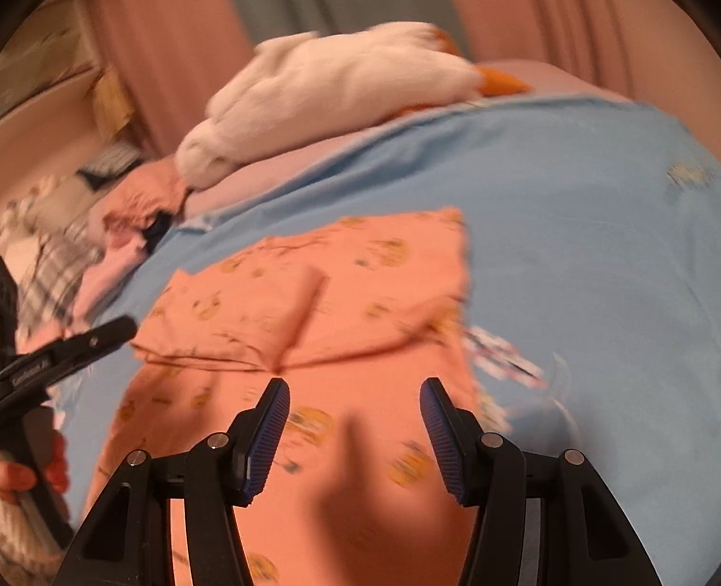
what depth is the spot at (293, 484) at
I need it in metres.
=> 0.130 m
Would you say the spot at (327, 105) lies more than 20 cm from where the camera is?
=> yes
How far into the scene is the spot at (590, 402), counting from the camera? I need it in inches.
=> 4.4 in
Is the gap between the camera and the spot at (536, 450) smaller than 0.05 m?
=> no
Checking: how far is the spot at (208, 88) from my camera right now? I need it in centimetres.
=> 96.4 cm
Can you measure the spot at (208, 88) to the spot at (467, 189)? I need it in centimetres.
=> 132.7 cm
